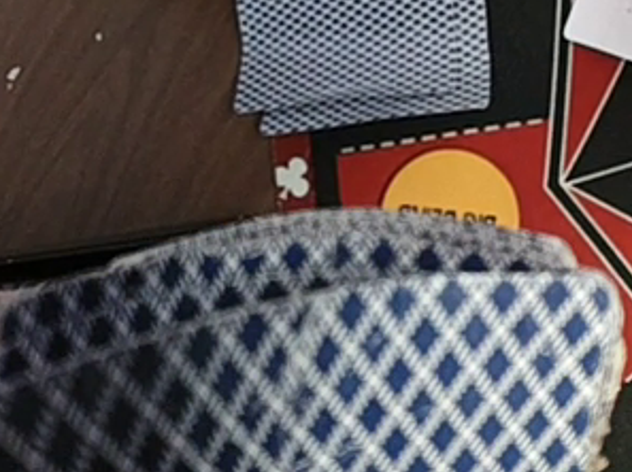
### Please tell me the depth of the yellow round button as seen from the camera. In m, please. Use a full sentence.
The distance from the camera to the yellow round button is 0.244 m.

